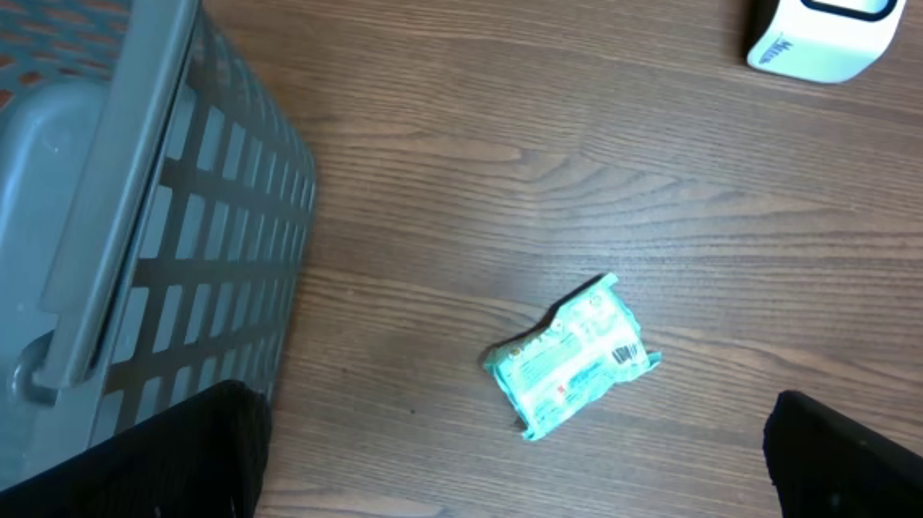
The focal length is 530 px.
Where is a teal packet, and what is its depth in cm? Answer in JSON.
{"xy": [554, 369], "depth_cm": 38.3}
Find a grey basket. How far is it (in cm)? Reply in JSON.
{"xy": [155, 163], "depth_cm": 14.8}
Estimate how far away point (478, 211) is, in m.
0.422
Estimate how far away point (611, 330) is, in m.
0.393
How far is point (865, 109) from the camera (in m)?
0.443
